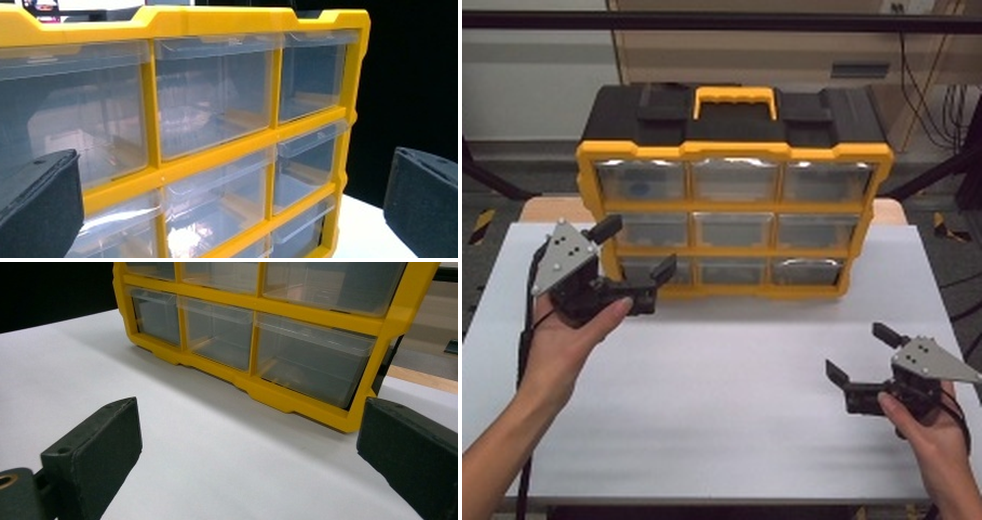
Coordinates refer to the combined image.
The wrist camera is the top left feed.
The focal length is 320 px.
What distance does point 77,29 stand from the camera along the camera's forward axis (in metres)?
0.14

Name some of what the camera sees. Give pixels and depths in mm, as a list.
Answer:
- drawer fronts (210, 105): 233 mm

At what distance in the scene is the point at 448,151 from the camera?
943 millimetres

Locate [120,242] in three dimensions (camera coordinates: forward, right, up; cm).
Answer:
(20.5, -7.3, -7.6)

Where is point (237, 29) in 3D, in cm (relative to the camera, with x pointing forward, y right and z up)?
(21.9, 0.5, 6.6)

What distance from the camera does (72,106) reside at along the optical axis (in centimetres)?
16.2

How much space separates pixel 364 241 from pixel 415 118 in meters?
0.64

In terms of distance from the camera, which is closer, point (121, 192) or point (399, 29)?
point (121, 192)

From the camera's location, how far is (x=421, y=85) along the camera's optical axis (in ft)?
3.14

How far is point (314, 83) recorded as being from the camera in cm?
32.3

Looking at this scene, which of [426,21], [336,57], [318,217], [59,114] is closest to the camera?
[59,114]

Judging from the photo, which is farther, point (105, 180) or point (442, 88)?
point (442, 88)

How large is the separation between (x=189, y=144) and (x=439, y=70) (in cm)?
92.3

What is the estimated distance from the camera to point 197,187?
0.748ft

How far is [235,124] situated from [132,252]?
0.12 m

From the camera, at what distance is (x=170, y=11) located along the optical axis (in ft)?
0.59

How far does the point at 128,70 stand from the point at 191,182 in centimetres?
9.0

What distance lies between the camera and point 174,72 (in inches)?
7.99
